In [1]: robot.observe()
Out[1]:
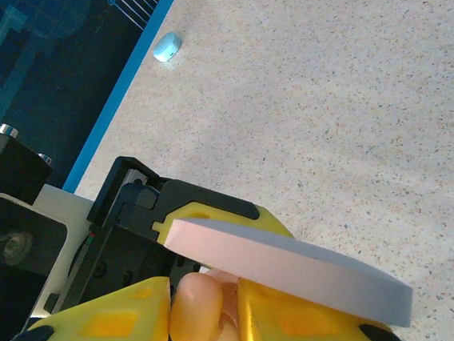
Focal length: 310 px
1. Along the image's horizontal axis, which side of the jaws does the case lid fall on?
Right
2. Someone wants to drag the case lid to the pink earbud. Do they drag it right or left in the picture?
Left
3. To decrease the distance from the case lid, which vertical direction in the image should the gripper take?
Up
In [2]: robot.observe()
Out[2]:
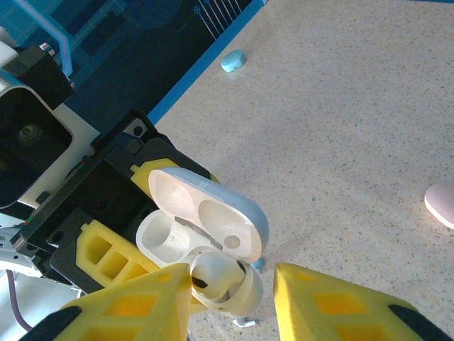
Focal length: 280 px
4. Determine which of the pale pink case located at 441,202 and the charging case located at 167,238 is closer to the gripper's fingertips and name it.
The charging case
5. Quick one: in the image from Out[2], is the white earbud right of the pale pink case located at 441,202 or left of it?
Left
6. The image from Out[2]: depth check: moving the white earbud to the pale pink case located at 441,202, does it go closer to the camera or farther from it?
Farther
